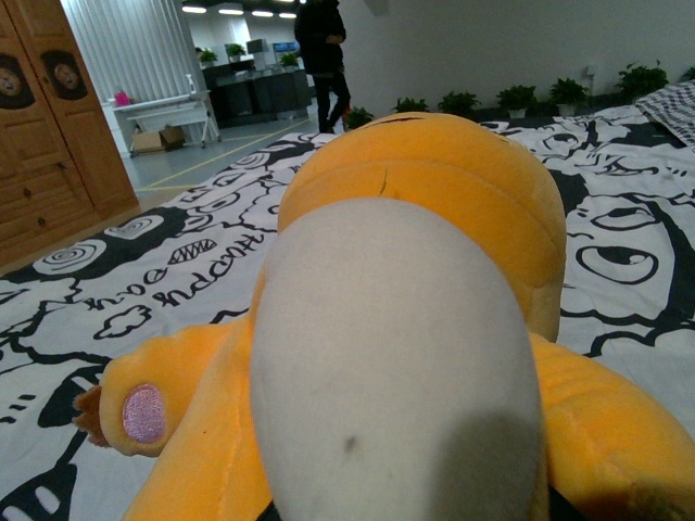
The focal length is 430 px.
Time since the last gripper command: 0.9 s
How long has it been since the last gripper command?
0.9 s
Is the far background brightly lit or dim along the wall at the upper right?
fairly dim
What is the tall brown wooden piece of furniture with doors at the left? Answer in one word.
wardrobe
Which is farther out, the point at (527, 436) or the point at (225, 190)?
The point at (225, 190) lies farther out.
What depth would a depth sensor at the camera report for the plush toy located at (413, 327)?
It's 8.4 cm away.
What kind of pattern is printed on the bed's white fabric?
black cartoon drawings and lettering
